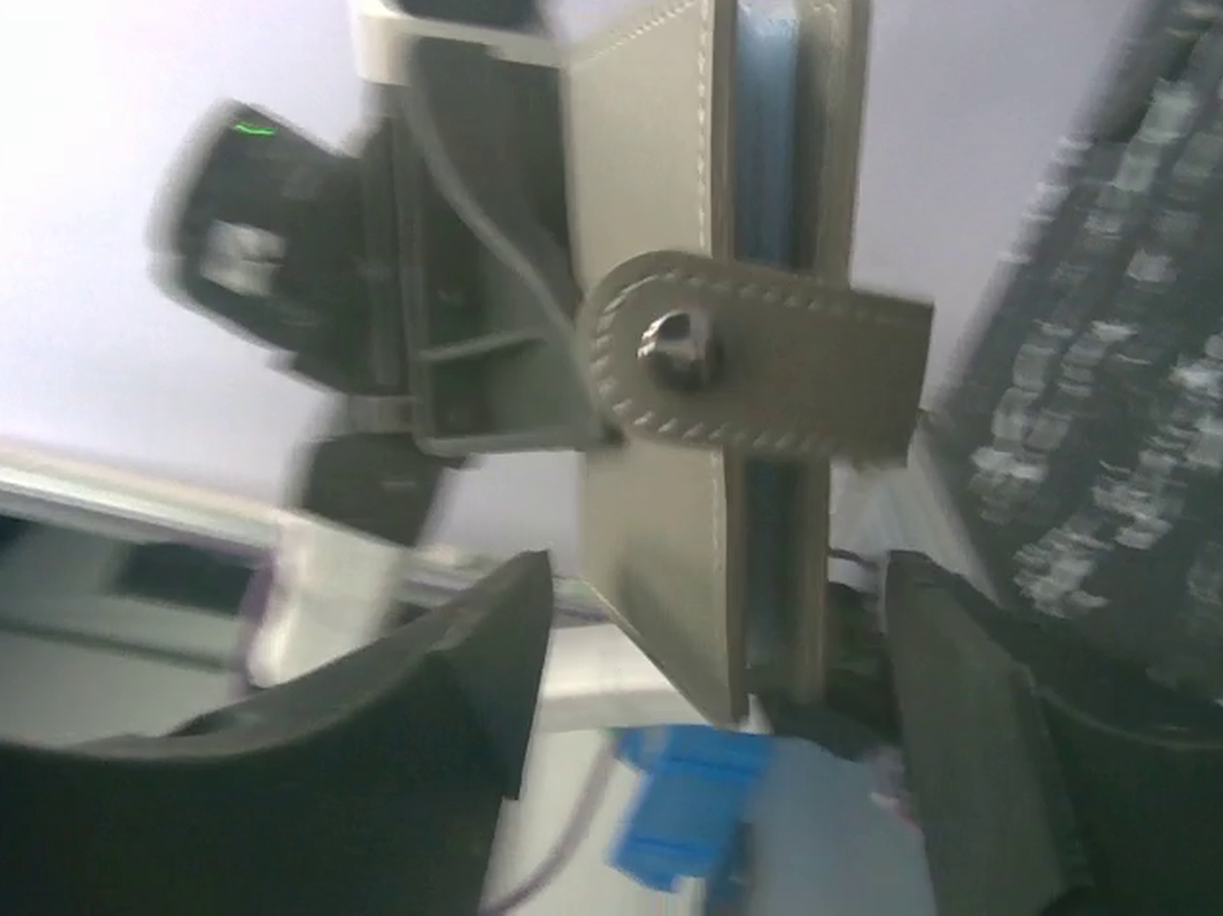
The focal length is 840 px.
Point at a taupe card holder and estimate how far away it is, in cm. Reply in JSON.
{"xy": [754, 364], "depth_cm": 10.3}
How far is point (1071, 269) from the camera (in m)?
0.54
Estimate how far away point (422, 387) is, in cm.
20.6
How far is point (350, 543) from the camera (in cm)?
36.1
